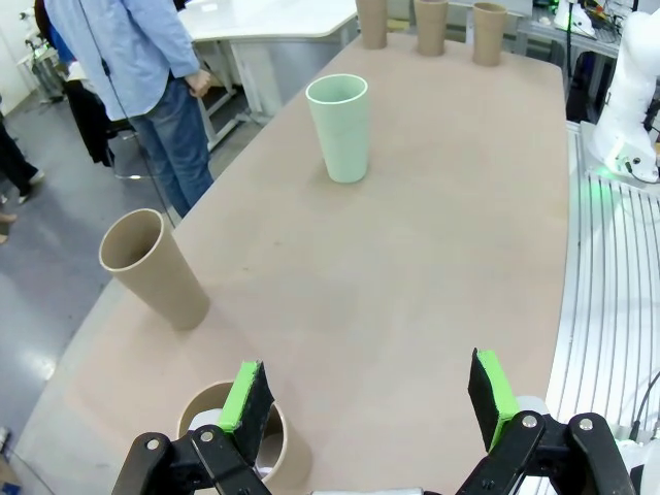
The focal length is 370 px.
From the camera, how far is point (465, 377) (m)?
0.395
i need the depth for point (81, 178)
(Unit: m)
2.337
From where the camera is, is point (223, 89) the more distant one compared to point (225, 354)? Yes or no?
yes
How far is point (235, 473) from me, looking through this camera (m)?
0.076
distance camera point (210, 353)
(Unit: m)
0.452
